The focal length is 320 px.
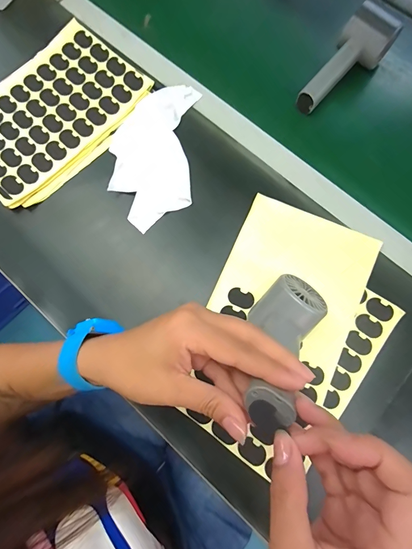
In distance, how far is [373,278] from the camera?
0.354 meters

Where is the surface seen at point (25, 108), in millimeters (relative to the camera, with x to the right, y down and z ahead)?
(-230, -213, 409)

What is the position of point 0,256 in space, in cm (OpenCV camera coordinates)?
(-24.5, -2.2, 38.6)

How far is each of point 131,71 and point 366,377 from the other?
0.454m

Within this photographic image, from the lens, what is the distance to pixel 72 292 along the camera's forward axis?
37.6 centimetres

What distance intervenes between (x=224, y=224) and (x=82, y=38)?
1.055 ft

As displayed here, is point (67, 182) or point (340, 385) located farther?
point (67, 182)

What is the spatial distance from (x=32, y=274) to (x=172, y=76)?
303 mm

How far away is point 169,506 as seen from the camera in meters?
0.381

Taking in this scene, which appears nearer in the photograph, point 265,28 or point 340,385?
point 340,385

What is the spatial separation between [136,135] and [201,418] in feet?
1.087

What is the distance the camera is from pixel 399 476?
6.01 inches

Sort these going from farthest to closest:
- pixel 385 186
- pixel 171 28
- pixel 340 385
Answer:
pixel 385 186, pixel 171 28, pixel 340 385

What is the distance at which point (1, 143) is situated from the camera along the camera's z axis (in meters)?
0.400

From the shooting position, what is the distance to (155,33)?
0.566m

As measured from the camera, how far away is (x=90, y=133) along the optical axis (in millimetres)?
399

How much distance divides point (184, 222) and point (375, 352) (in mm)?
253

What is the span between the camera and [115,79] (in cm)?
40.9

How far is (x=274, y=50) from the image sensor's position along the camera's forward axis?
65.3 cm

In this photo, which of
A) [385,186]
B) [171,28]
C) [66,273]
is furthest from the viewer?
[385,186]

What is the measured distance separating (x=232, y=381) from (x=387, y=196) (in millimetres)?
703

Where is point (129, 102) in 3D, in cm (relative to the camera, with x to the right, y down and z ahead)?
(-9.7, -21.8, 40.3)

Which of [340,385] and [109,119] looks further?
[109,119]
